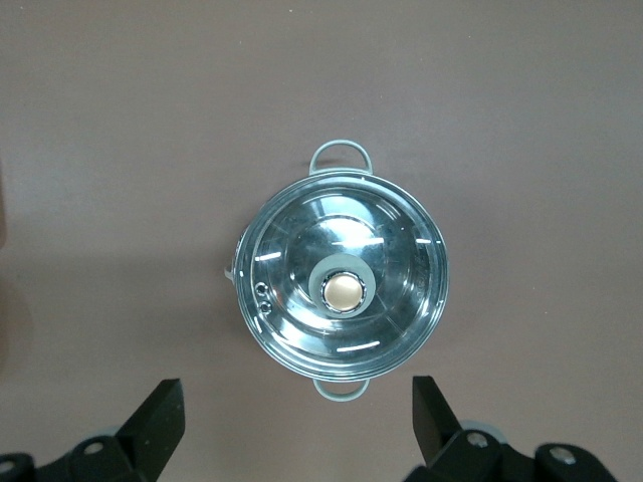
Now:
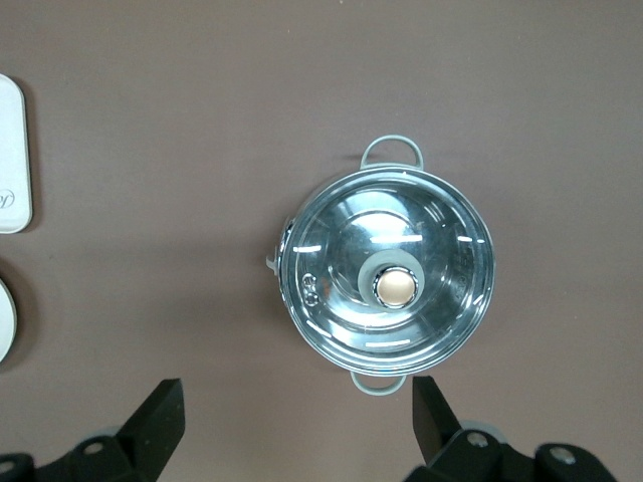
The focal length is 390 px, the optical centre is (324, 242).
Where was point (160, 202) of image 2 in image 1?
[123, 217]
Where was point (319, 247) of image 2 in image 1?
[278, 254]
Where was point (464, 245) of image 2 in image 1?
[419, 246]
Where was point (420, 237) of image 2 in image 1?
[381, 240]
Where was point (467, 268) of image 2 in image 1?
[424, 269]
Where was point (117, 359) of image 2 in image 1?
[88, 376]
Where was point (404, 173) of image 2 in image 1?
[352, 177]
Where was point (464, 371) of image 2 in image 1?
[437, 372]
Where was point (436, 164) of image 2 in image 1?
[396, 165]
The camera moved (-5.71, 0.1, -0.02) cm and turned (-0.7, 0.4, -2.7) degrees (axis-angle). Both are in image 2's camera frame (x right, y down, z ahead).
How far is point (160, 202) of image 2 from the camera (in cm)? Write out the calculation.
Match in image 1: (123, 217)
Lens distortion: small
Corrected for the turn = (123, 217) rotated by (0.7, -0.4, 2.7) degrees = (121, 203)
Shift in x = 121 - 160 = -39 px
Pixels from centre = 121 - 324 = -203 px
Depth = (focal length * move right - pixels from centre * move ahead) / shift = (390 * (-5.71) - (-203) * (-0.02)) / (-39) = (-2226.9 - 4.06) / (-39) = -2230.96 / (-39) = 57.2 cm
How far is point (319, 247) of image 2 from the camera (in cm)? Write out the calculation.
Match in image 1: (278, 254)
Lens distortion: small
Corrected for the turn = (278, 254) rotated by (0.7, -0.4, 2.7) degrees = (275, 247)
Shift in x = 275 - 319 = -44 px
Pixels from centre = 275 - 324 = -49 px
Depth = (focal length * move right - pixels from centre * move ahead) / shift = (390 * (-5.71) - (-49) * (-0.02)) / (-44) = (-2226.9 - 0.98) / (-44) = -2227.88 / (-44) = 50.6 cm
